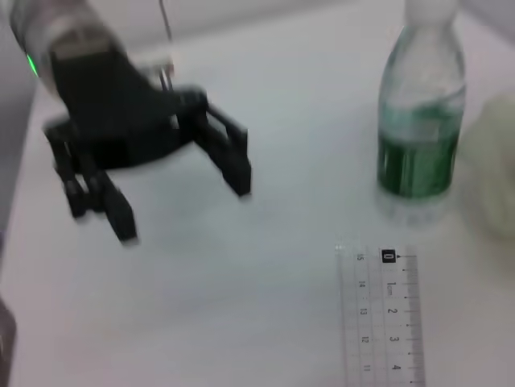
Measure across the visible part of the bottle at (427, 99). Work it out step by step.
Real span ~ 5.6 cm
Endpoints: (379, 96), (464, 102)
Span in pixels = sqrt((464 - 379)**2 + (102 - 96)**2) = 85 px
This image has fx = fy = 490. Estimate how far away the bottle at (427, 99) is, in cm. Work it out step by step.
Depth = focal length * real span / span in pixels = 490 * 5.6 / 85 = 32.3 cm
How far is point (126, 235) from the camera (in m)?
0.26
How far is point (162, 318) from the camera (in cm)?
36.5
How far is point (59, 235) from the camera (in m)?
0.45
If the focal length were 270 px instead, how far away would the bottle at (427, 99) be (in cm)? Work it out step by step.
Depth = focal length * real span / span in pixels = 270 * 5.6 / 85 = 17.8 cm
